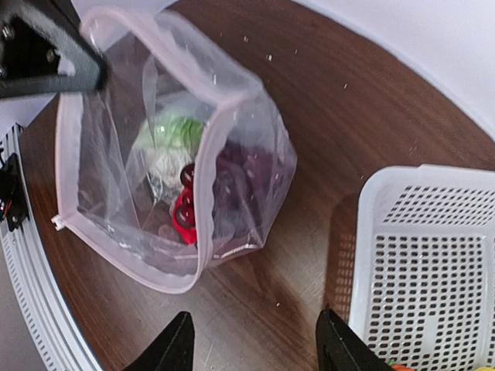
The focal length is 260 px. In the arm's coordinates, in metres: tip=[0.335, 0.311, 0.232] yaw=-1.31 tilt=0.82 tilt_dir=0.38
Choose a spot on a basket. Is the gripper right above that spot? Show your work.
Basket: pixel (423, 286)
Spot straight below the gripper: (278, 300)
Gap right in the picture: about 0.184 m
Gap up in the picture: about -0.002 m
Picture right, in the arm's axes = (cos(yaw), sin(yaw)) = (cos(-1.31), sin(-1.31)) = (0.258, -0.966)
Picture up, in the arm's axes = (-sin(yaw), cos(yaw)) = (0.966, 0.258)
Move = gap right * picture right + gap up * picture up = 0.184 * (0.258, -0.966) + (-0.002) * (0.966, 0.258) = (0.046, -0.178) m
New position = tip + move = (0.335, 0.311) + (0.046, -0.178) = (0.381, 0.133) m
Distance to move = sqrt(0.046^2 + (-0.178)^2) = 0.184 m
Lined up (within 0.02 m)? 0.184 >= 0.02, so no
